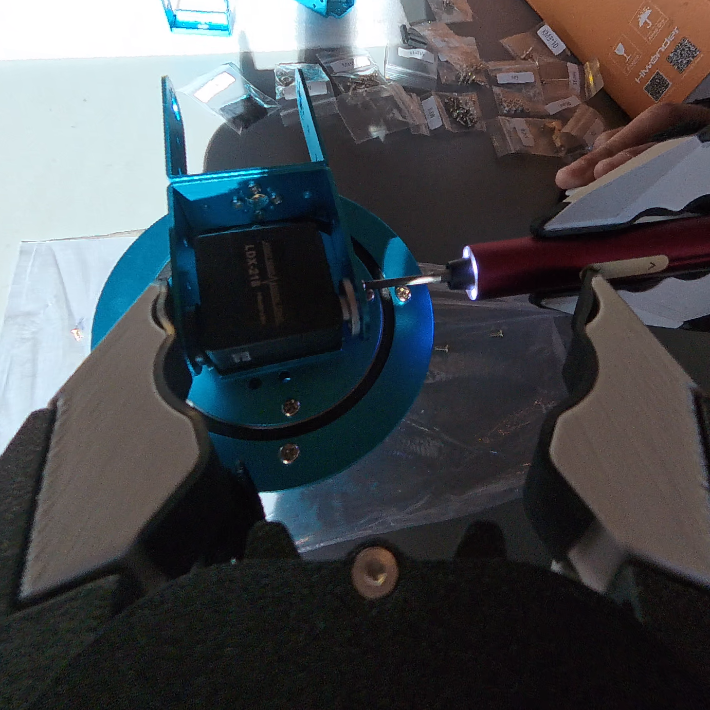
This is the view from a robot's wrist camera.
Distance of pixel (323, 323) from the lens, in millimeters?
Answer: 126 mm
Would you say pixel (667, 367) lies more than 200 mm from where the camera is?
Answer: Nope
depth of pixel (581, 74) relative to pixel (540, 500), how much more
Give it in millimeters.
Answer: 237 mm
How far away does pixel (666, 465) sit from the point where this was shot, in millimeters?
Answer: 69 mm
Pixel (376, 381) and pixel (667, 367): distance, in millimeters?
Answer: 85 mm
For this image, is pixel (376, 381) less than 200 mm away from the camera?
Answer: Yep
